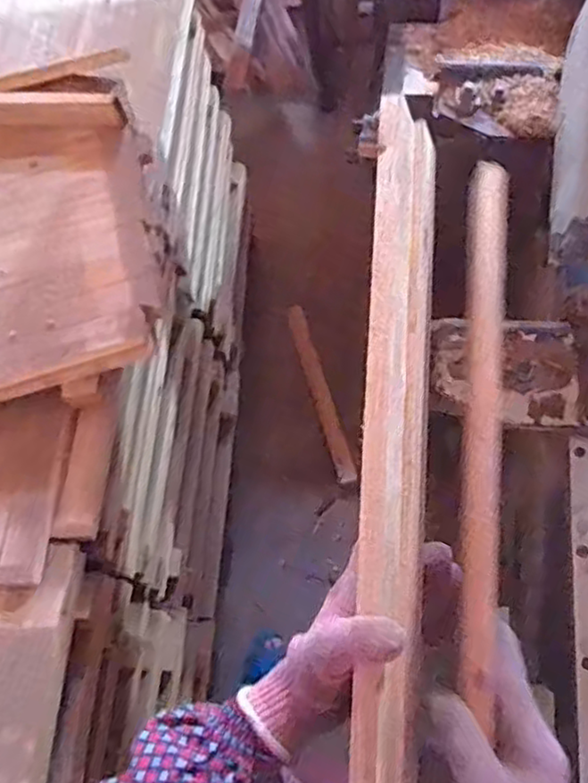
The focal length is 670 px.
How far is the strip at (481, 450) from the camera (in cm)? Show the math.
Edges: (489, 163), (474, 717)
Real span ≈ 40.0 cm
Span in pixels = √((489 - 474)² + (717 - 163)²) = 554 px
Depth = focal length · real span / span in pixels = 670 · 40.0 / 554 = 48.4 cm
